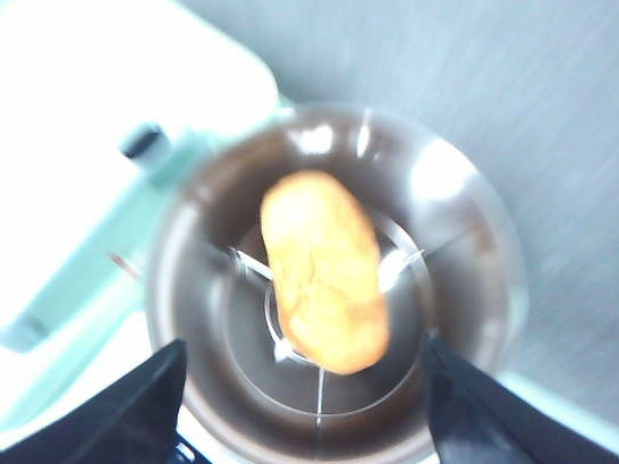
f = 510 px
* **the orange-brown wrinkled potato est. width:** 4.7 cm
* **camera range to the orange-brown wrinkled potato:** 21.8 cm
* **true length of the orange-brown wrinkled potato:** 9.1 cm
